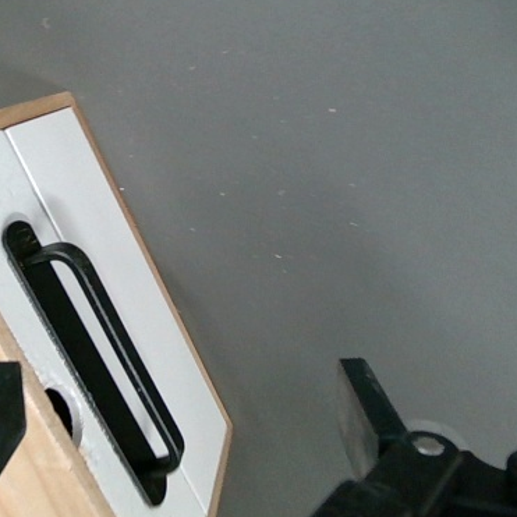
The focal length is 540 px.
Operator: How far to go forward till I'm level with the handle at [34, 258]?
Robot: 5.6 inches.
Operator: Robot, is the drawer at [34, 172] under 4.5 inches from your finger tips?
Robot: No.
Operator: Which side of the fingers is the handle at [34, 258] on, and how far over?
Robot: 3.7 inches to the left.
Operator: How much up or down, in gripper terms, separates the jaws' aim from the handle at [34, 258]?
Robot: 0.5 inches up.
